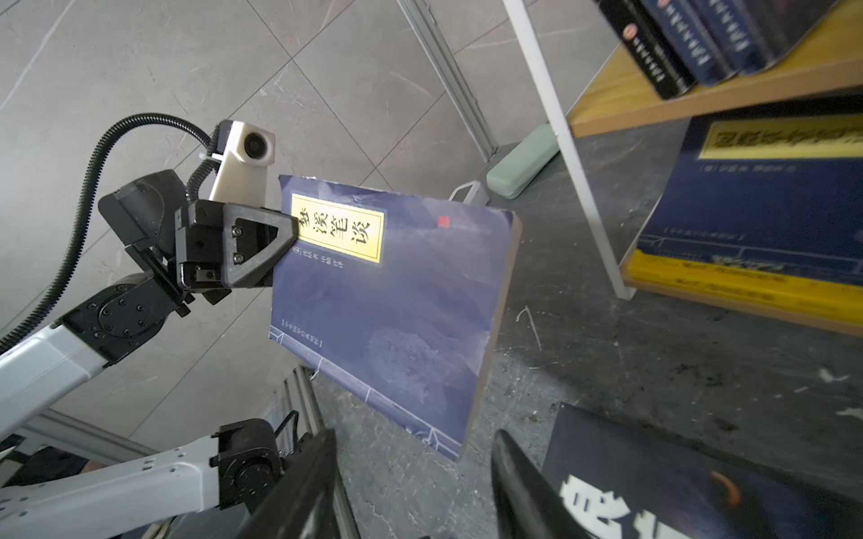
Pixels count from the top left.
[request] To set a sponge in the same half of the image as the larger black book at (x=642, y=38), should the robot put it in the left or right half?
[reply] right
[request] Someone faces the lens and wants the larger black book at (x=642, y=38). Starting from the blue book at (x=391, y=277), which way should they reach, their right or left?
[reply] left
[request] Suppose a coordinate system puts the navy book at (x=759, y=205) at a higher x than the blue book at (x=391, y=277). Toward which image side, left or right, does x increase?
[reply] right
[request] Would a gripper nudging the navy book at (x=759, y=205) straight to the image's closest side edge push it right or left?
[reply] right
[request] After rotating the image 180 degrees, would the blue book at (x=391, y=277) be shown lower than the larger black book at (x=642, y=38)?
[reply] no
